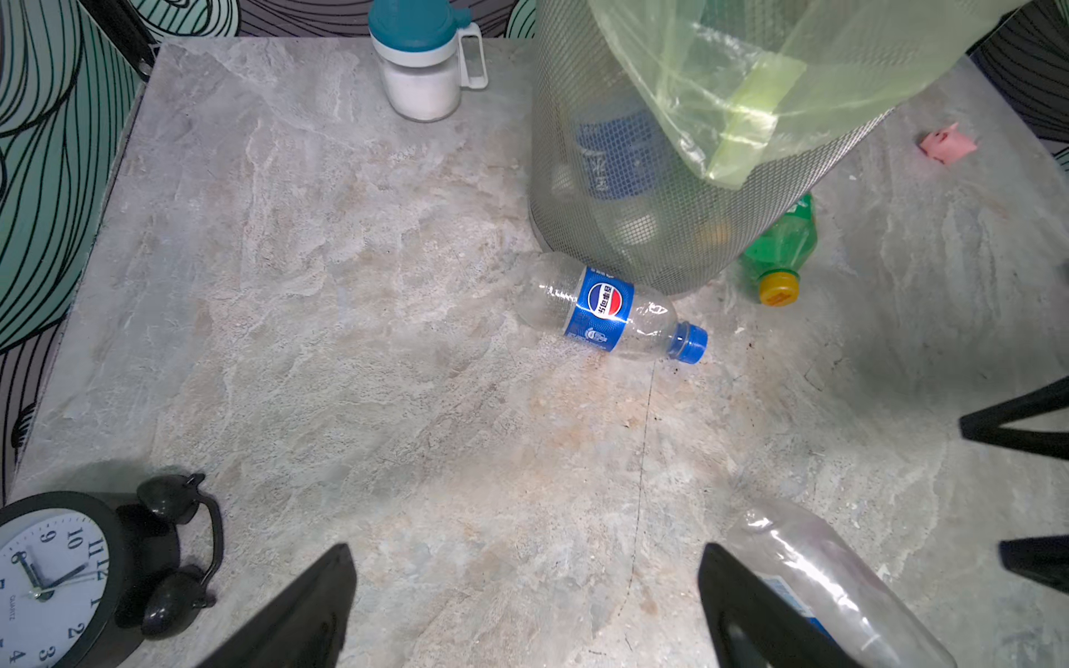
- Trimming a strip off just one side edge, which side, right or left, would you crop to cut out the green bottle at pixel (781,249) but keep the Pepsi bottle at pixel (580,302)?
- right
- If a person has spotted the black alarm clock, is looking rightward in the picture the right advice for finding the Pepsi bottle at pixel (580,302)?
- yes
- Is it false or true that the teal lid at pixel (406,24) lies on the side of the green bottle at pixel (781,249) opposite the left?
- false
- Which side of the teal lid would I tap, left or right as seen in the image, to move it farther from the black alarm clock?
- left
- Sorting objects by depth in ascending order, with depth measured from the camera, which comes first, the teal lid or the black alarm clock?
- the black alarm clock
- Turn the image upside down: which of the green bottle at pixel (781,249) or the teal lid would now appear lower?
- the teal lid
